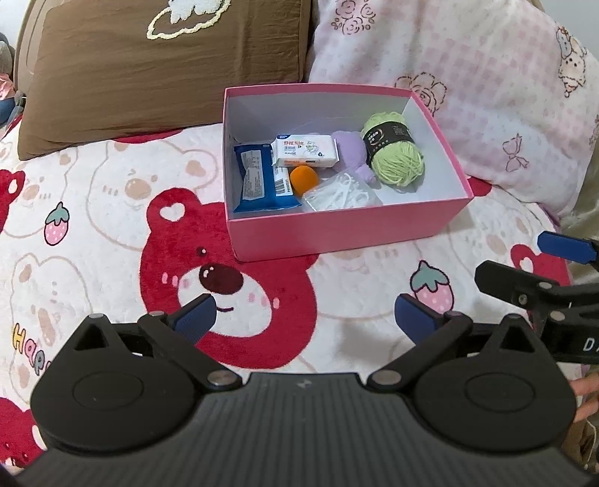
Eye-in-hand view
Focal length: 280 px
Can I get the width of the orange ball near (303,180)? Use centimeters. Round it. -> Somewhere near 4 centimeters.
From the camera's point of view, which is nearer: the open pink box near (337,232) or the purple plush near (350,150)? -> The open pink box, it seems.
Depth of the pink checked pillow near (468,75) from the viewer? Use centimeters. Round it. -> Roughly 34 centimeters.
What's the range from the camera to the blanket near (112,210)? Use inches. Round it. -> 13 inches, roughly.
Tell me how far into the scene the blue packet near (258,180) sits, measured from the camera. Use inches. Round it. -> Around 14 inches.
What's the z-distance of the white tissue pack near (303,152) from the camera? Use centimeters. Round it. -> The camera is 36 centimeters from the white tissue pack near (303,152).
